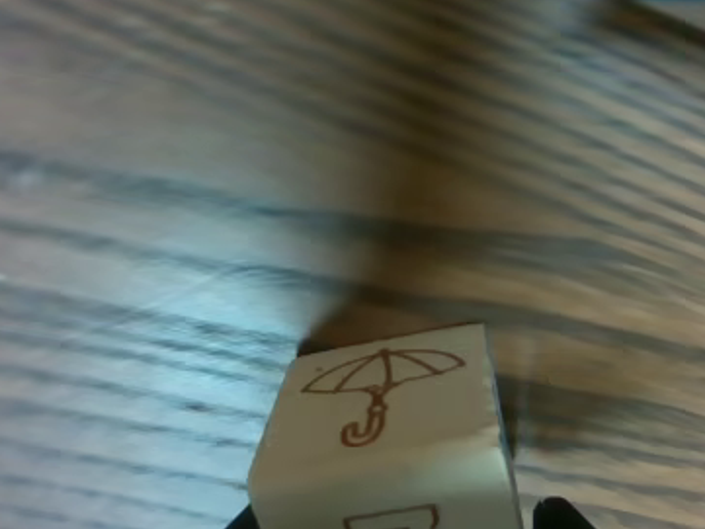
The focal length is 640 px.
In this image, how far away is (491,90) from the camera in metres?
0.082

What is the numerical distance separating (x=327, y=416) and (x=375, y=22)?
0.166 feet

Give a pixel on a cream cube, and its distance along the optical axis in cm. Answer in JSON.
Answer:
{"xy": [393, 473], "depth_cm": 7.2}

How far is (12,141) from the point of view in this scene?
93 mm

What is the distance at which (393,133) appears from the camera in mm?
86

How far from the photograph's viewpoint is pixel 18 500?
4.65 inches

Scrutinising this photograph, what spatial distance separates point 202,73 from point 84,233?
0.030 meters

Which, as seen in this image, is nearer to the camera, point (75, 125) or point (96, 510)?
point (75, 125)

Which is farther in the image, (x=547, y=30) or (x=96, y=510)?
(x=96, y=510)

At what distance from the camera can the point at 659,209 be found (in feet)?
0.278

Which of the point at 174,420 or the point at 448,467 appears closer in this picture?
the point at 448,467

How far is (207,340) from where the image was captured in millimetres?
101

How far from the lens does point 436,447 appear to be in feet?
0.237

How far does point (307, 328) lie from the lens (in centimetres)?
9.8

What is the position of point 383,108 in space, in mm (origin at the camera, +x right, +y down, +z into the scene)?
(4, -21, 85)

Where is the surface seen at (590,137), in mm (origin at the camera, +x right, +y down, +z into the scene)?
(32, -17, 82)

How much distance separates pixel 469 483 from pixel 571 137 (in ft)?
0.153
